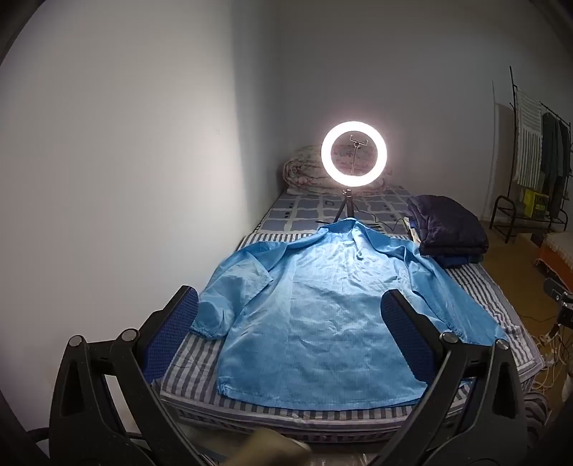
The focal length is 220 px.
How far are point (340,300) and point (127,296) from each other in centimeters? Tell me briefly. -> Close to 49.9 centimeters.
How far back from the lens is point (471,236) in centimeters? Tell me briefly. -> Around 55.9 centimeters.
Where along the depth axis is point (127,296), counting from the camera in centimeters? Answer in a sentence. -> I'd say 32.1 centimeters.
Of point (289,117) and point (340,300), which has the smaller depth? Tell me briefly. -> point (340,300)
How far off is point (313,332) from whoever took this picture in centimeters? Answer in a sentence. -> Its depth is about 46.3 centimeters.
